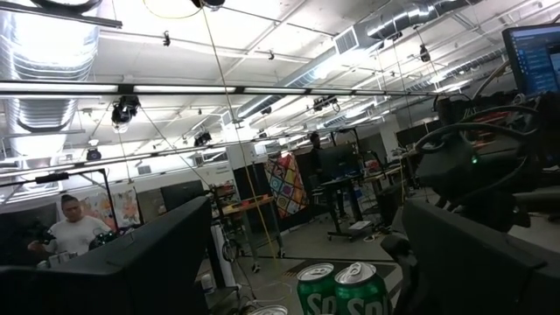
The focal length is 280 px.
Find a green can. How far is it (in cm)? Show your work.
Position in the image: (362, 297)
Edges: (335, 288), (386, 288)
Size in pixels = 386 - 335 = 51 px
Real size ~ 6.2 cm
Distance from the camera = focal length * real size / size in pixels = 280 * 6.2 / 51 = 34.0 cm
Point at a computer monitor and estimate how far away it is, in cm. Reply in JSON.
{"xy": [531, 40], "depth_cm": 83.0}
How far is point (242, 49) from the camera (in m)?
3.804
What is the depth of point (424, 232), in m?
0.092
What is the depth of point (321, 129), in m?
5.489
